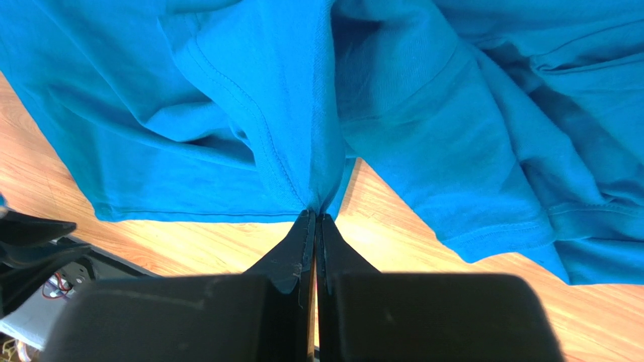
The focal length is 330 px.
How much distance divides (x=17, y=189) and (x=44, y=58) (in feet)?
0.754

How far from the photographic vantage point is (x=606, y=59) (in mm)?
137

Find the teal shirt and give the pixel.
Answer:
[302,113]

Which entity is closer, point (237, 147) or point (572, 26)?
point (572, 26)

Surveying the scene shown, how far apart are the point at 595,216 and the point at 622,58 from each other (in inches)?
3.54

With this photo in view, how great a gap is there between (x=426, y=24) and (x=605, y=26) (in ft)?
0.237

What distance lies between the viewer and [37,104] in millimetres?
279

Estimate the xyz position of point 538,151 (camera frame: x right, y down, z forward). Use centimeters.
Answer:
(11.1, -1.5, 16.2)

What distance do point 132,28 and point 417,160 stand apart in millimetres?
201

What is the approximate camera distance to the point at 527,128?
159 millimetres

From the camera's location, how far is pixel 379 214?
0.790ft

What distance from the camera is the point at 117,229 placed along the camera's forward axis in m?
0.369

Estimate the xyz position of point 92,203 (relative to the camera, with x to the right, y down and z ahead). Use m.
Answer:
(-0.241, 0.025, 0.344)

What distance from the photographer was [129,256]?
398 millimetres

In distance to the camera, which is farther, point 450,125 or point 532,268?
point 532,268

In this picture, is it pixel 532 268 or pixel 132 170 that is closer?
pixel 532 268

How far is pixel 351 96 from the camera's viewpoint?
0.566 feet

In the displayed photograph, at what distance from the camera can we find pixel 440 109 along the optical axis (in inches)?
6.44
